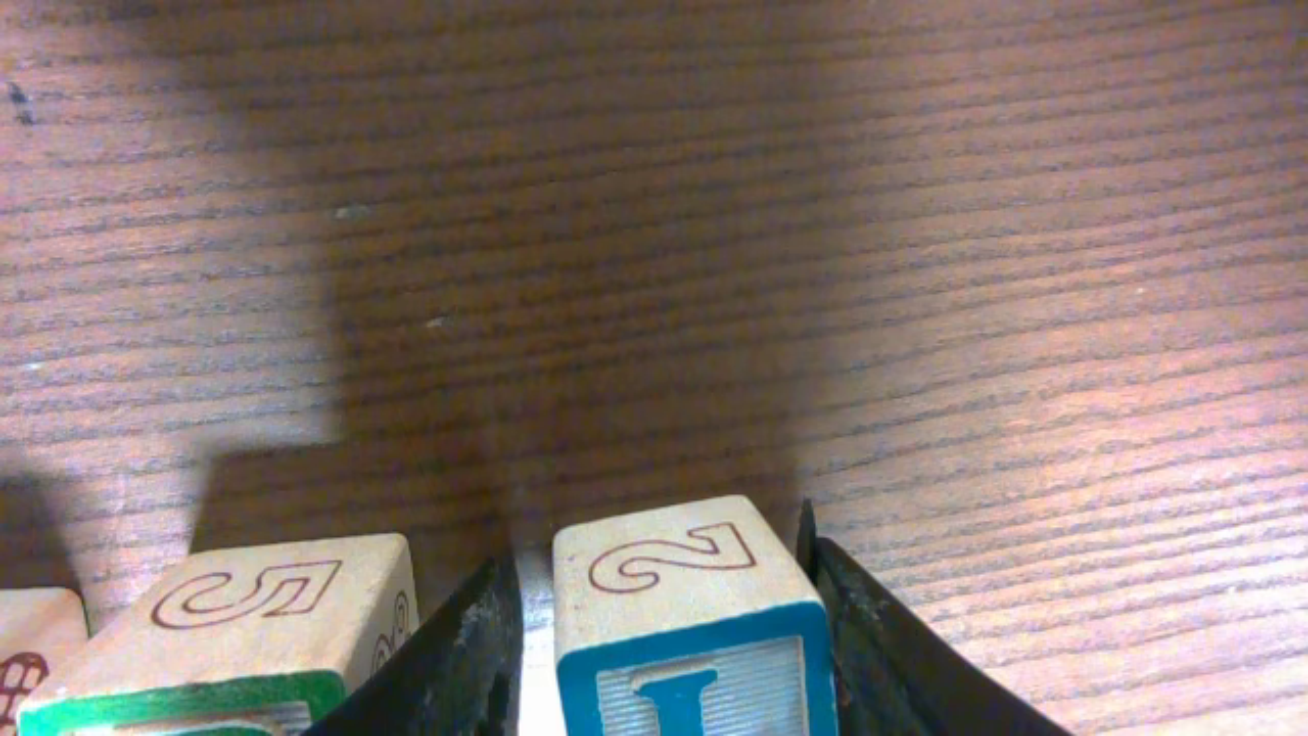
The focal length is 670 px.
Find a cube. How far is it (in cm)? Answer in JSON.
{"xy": [691, 636], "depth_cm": 6.9}
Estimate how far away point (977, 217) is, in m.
0.10
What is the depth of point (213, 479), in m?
0.09
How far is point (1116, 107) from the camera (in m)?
0.10
